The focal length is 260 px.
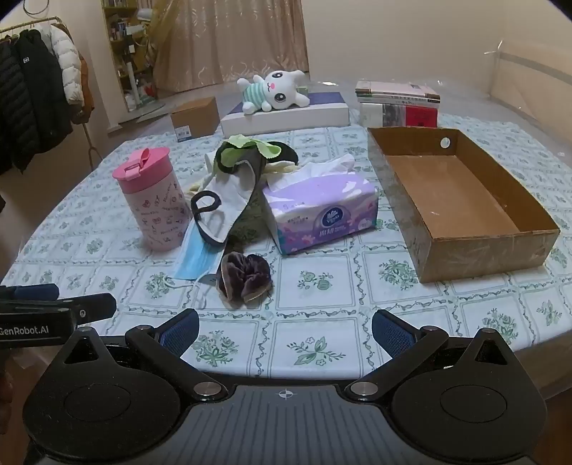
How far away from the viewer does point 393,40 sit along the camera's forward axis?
1.080 m

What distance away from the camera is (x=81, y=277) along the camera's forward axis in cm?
35.7

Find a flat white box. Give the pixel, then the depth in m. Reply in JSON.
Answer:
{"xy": [286, 119], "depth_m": 0.661}

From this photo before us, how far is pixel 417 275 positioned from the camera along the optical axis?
0.279 metres

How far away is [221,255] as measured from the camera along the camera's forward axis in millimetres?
314

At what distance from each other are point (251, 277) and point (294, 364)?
10.2 cm

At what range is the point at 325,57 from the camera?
121.4cm

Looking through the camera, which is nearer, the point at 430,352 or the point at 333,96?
the point at 430,352

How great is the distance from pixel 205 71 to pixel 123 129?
2.941ft

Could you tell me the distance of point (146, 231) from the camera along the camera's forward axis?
1.176 ft

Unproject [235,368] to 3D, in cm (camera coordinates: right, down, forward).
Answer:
(-4.6, 11.3, 22.9)

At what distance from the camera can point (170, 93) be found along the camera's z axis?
2.007m

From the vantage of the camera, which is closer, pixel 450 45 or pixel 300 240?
pixel 300 240

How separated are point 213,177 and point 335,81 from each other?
4.133 ft

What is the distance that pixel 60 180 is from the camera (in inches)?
46.98

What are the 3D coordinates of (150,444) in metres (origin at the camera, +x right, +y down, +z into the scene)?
(-0.025, 0.037, 0.036)

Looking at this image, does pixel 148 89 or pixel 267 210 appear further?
pixel 148 89

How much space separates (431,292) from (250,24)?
2326 millimetres
